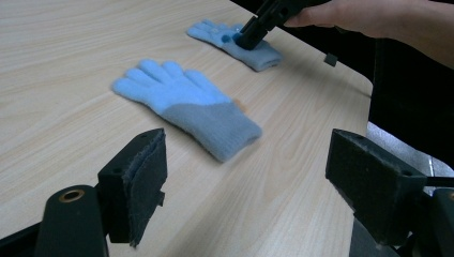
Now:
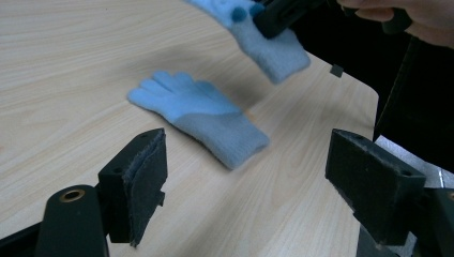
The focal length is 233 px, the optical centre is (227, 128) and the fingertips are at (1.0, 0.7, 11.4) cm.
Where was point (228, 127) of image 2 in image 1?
[219, 118]
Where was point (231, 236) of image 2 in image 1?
[222, 231]
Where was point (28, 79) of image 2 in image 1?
[2, 69]
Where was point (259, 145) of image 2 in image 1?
[251, 136]
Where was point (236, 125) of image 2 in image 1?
[227, 116]
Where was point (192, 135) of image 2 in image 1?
[180, 127]
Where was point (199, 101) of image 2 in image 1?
[188, 91]
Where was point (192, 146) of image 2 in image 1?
[180, 138]
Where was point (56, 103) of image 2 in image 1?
[33, 94]
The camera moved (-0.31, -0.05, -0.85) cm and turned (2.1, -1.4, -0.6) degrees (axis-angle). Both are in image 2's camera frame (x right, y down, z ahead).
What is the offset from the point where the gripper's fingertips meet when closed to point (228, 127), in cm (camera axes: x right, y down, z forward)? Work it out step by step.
In image 1: (219, 118)
Lens distortion: small
Corrected for the turn = (219, 118) rotated by (-2.1, 1.4, 0.6) degrees = (225, 126)
Shift in x = 225 - 228 = -3 px, too small to triangulate
Depth by eye ≈ 20.6 cm
Right of the camera = (x - centre x) * depth / focal length = (228 - 227) * 20.6 / 233 = 0.1 cm
Down from the camera = (y - centre y) * depth / focal length = (127 - 128) * 20.6 / 233 = -0.1 cm
Offset = (right, down, depth) - fingertips = (0.1, -0.1, 20.6) - (1.0, 0.7, 11.4) = (-0.9, -0.8, 9.2) cm
Between the fingers? no
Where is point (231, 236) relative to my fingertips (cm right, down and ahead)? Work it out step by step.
In image 1: (222, 231)
Lens distortion: small
Corrected for the turn = (222, 231) rotated by (-2.1, 1.4, 0.6) degrees = (227, 241)
Shift in y = 241 - 236 = 5 px, too small to triangulate
Depth by eye ≈ 15.6 cm
Right of the camera = (x - centre x) * depth / focal length = (231 - 227) * 15.6 / 233 = 0.3 cm
Down from the camera = (y - centre y) * depth / focal length = (236 - 128) * 15.6 / 233 = 7.2 cm
Offset = (right, down, depth) - fingertips = (0.3, 7.2, 15.6) - (1.0, 0.7, 11.4) = (-0.7, 6.5, 4.2) cm
Between the fingers? no
